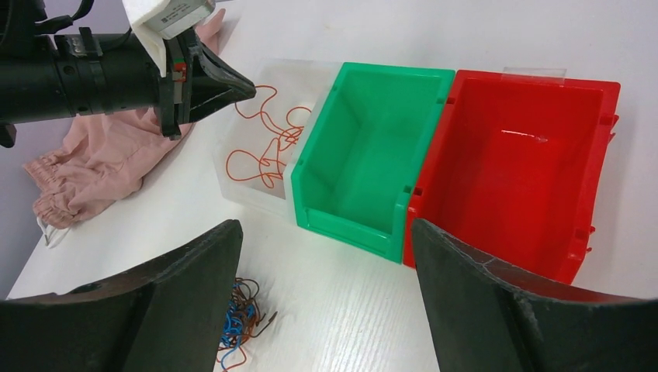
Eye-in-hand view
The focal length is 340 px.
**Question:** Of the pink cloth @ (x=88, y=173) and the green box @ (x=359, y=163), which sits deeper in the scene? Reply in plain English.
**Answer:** The pink cloth.

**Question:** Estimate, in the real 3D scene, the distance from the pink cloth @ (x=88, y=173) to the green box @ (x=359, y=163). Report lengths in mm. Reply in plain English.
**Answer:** roughly 449 millimetres

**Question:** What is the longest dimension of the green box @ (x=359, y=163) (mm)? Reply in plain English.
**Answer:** 181 millimetres or so.

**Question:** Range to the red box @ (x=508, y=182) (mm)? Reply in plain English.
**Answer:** It's roughly 324 millimetres from the lens.

